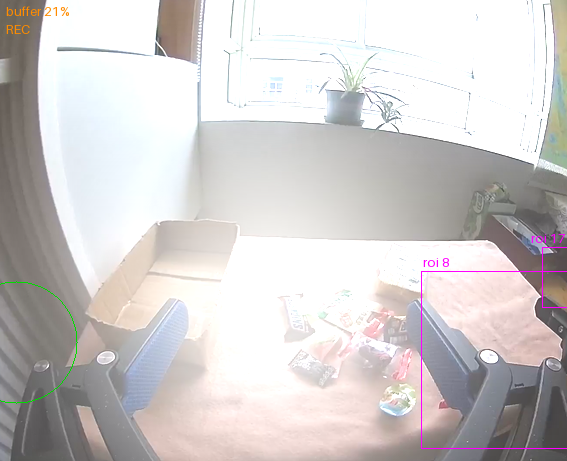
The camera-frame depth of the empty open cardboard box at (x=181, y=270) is 42.8 centimeters.
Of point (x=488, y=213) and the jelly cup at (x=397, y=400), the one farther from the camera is point (x=488, y=213).
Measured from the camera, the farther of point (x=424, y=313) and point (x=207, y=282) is point (x=207, y=282).
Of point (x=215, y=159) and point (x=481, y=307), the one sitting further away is point (x=215, y=159).
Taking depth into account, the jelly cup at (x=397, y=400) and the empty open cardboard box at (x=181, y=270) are 37.5 centimeters apart.
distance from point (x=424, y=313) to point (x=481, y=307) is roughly 40.2 centimeters
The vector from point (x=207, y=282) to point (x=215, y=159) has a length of 58.0 centimeters.
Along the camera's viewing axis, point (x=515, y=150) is 131.7 centimeters out.
